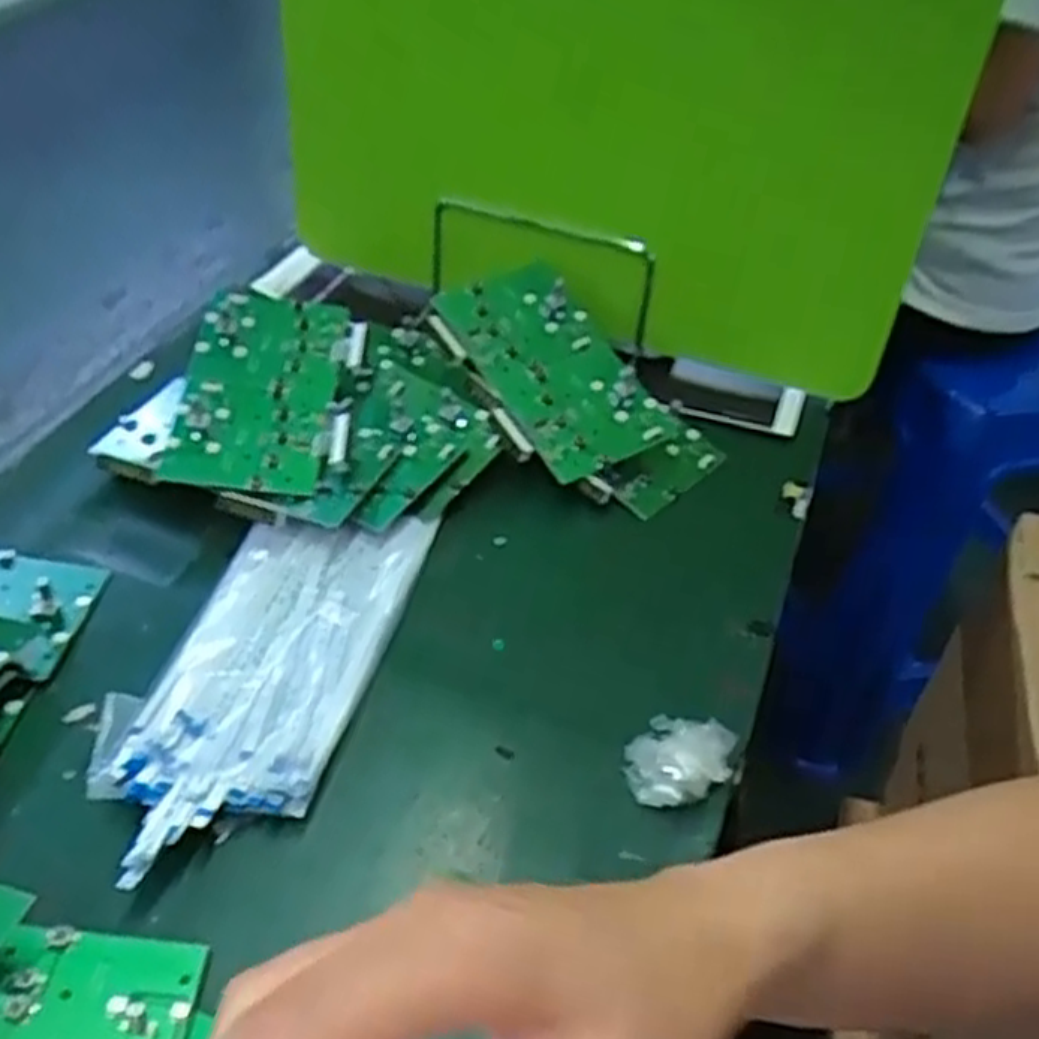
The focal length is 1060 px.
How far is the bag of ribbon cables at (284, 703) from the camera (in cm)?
47.9
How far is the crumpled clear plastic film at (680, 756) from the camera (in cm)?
44.8
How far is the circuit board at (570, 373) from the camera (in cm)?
62.3
